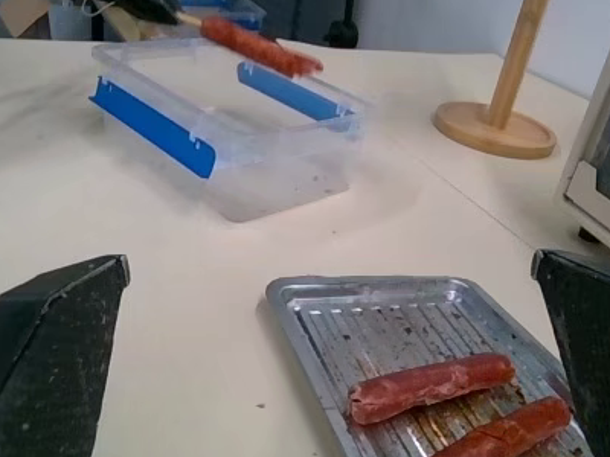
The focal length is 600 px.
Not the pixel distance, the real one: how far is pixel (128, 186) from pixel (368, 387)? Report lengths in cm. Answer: 23.6
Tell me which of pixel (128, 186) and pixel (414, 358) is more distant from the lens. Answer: pixel (128, 186)
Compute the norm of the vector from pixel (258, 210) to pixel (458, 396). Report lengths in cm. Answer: 18.6
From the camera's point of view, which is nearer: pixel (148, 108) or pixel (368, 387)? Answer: pixel (368, 387)
